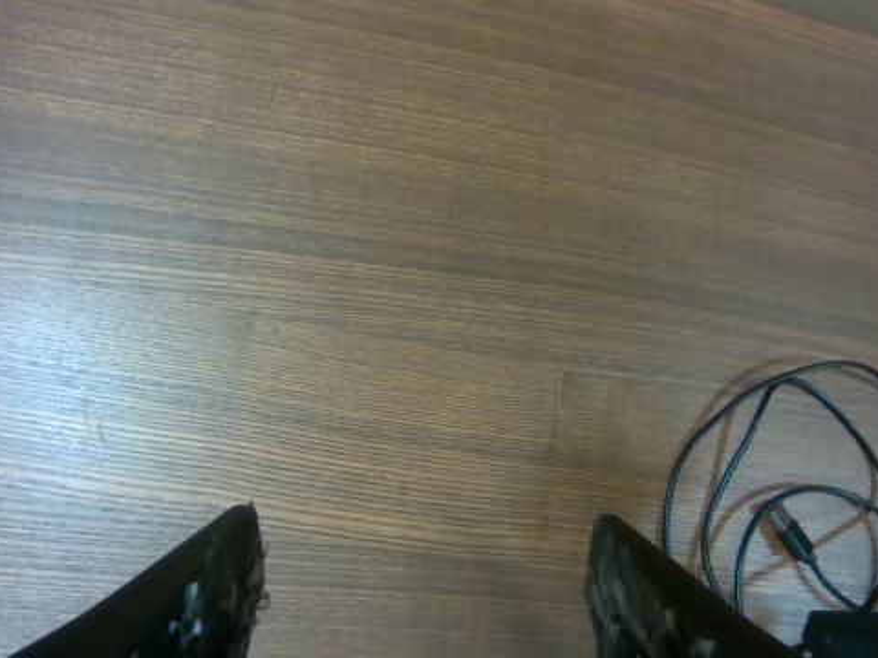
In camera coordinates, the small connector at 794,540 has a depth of 32.3 centimeters.
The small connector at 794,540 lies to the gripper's right.
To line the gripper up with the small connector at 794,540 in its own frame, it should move 19.9 centimeters right and 17.3 centimeters down.
